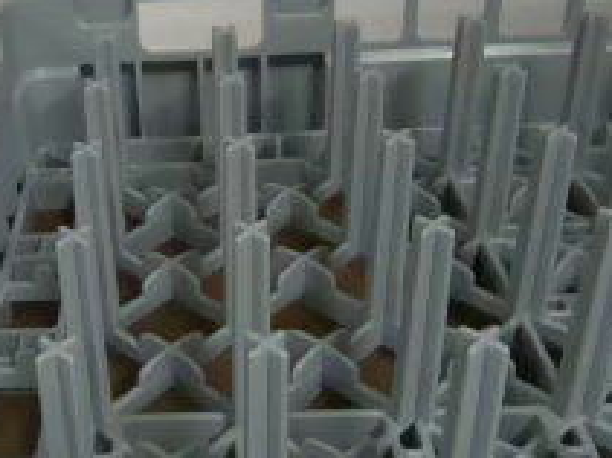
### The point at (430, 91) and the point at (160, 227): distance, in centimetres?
16.0

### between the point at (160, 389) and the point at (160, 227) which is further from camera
point at (160, 227)

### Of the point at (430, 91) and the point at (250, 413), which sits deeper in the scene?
point at (430, 91)

